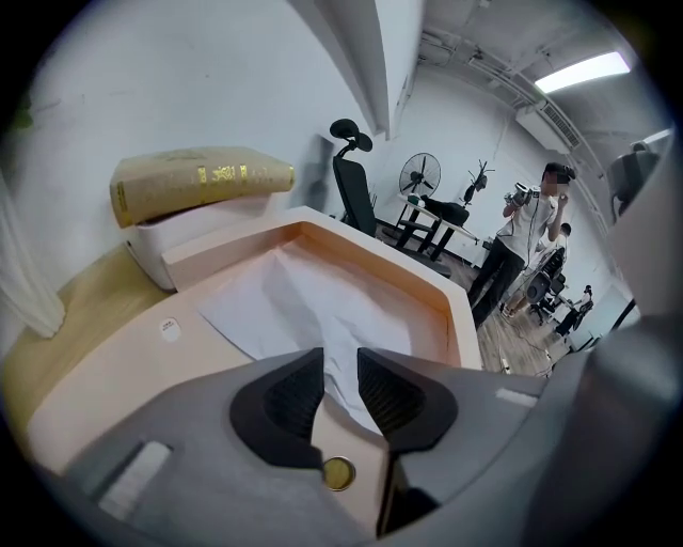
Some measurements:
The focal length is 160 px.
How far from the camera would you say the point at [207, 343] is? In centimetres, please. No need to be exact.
about 12 cm

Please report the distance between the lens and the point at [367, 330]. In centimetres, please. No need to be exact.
about 18 cm

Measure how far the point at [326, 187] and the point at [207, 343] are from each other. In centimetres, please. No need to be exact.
about 111 cm

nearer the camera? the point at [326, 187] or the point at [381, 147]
the point at [326, 187]

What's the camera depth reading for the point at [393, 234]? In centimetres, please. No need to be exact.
about 281 cm

